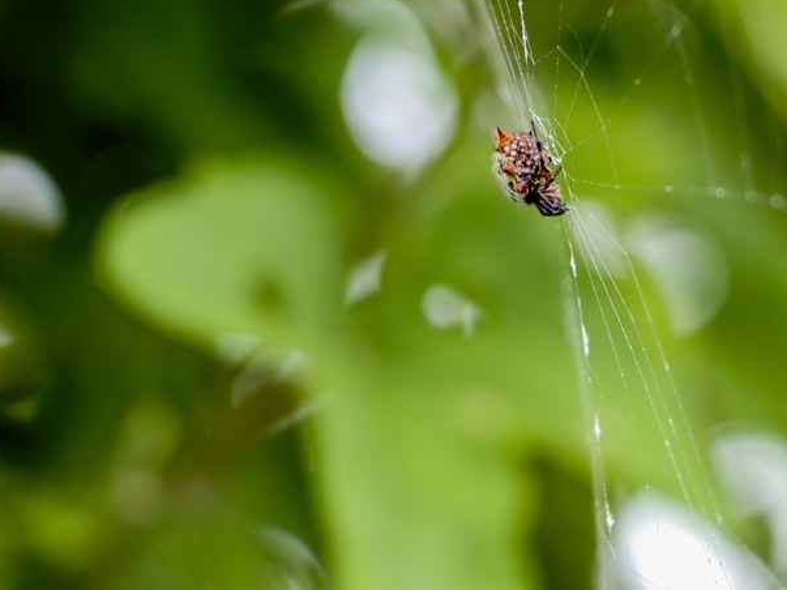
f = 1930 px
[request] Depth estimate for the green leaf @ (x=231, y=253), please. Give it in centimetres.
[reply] 22.2 cm.
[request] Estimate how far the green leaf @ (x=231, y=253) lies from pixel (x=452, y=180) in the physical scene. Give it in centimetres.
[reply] 3.3 cm.
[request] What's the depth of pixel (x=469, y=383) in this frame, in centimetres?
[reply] 22.9 cm.
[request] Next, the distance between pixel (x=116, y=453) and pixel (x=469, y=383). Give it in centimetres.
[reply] 5.3 cm.
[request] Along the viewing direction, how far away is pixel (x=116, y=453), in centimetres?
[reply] 25.1 cm.
